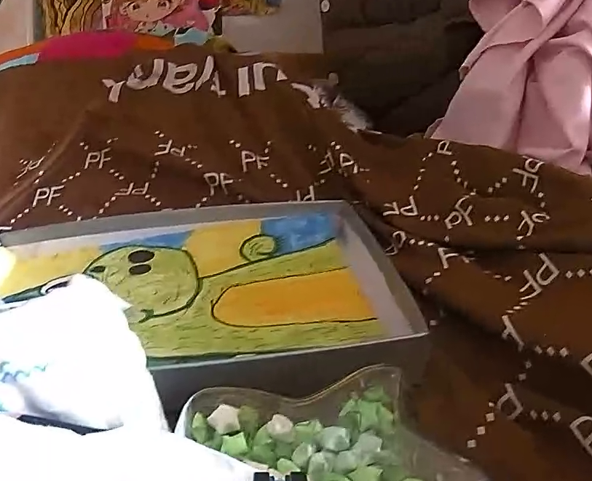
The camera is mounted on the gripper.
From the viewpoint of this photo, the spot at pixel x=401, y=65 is 75 cm away.
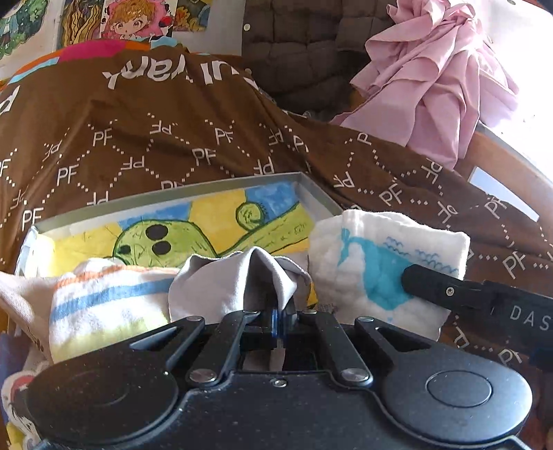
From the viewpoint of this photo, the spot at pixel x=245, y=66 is 56 cm away.
